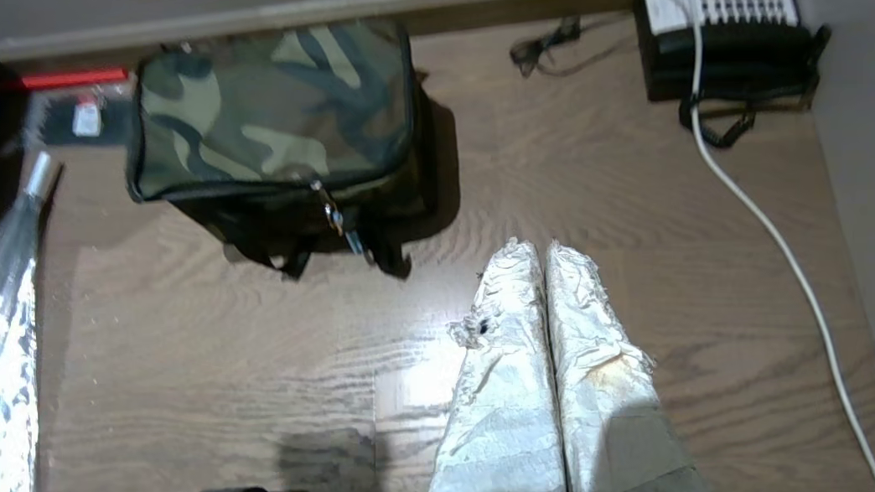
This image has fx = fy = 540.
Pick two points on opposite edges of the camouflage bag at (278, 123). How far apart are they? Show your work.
True size ≈ 28.9 cm
Edge pixels: (276, 32), (283, 272)
Size in pixels = √((283 − 276)² + (272 − 32)²) = 240 px
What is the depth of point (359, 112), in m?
0.582
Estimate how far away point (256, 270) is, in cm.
72.5
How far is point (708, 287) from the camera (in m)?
0.665
